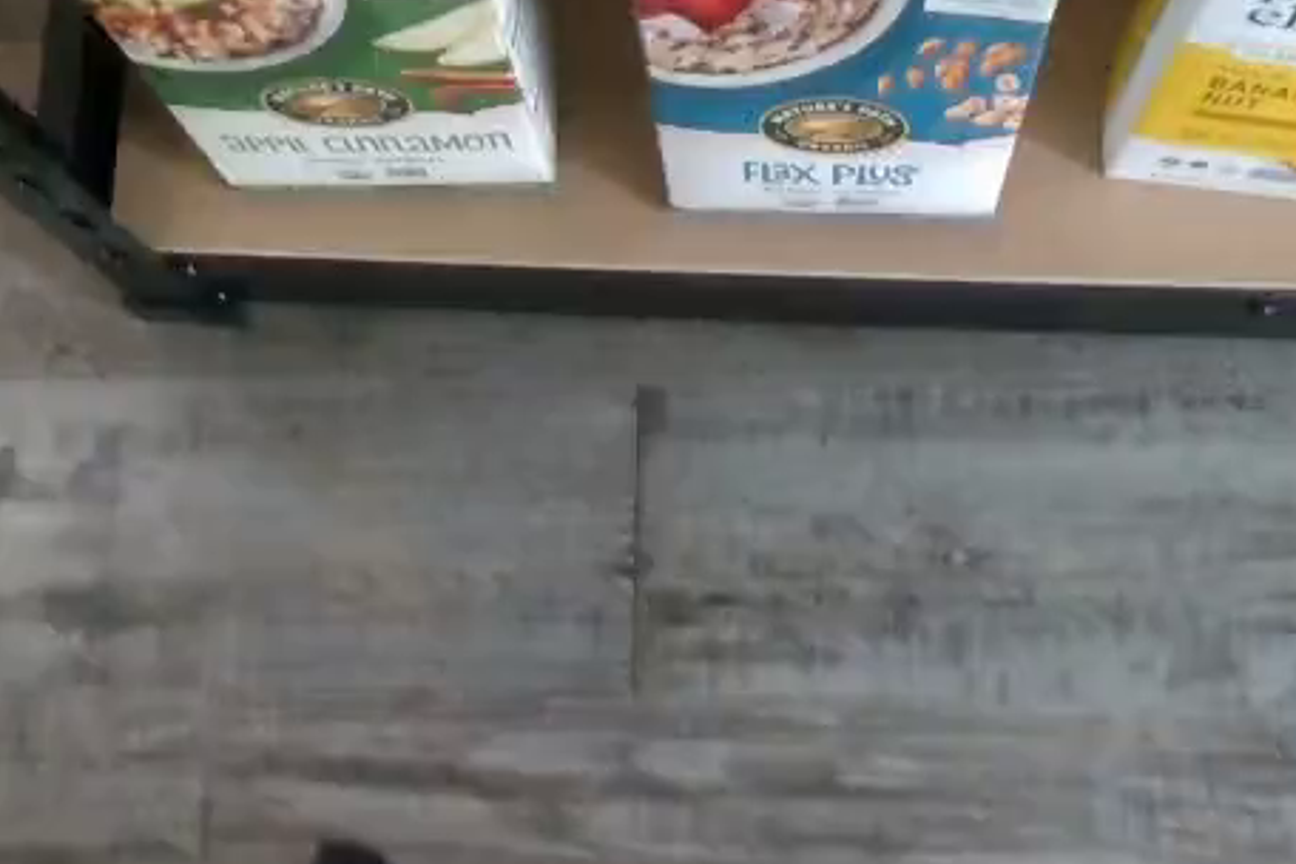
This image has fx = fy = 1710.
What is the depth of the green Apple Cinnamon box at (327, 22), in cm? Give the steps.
True size ≈ 14.0 cm
Opposite edges: (100, 22), (538, 22)
Size in the image = 538 - 100 = 438 px
Depth = focal length · true size / size in the image = 1710 · 14.0 / 438 = 54.7 cm
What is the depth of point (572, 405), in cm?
73.6
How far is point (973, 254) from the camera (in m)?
0.659
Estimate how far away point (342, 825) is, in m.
0.717
